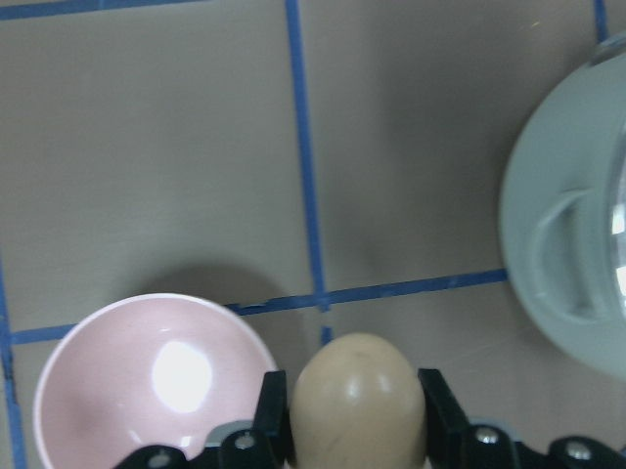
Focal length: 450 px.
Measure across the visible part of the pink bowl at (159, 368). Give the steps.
Real size: about 15.5 cm
Opposite edges: (36, 393), (274, 362)
Size in pixels = sqrt((274 - 36)^2 + (393 - 362)^2) = 240 px
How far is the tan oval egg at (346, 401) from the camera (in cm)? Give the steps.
Real size: about 4.1 cm
Opposite edges: (292, 401), (424, 401)
Size in pixels = 424 - 292 = 132 px
Distance = focal length * real size / size in pixels = 450 * 4.1 / 132 = 14.0 cm
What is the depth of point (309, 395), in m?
0.140
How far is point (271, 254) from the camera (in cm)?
36.2
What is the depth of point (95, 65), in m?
0.348
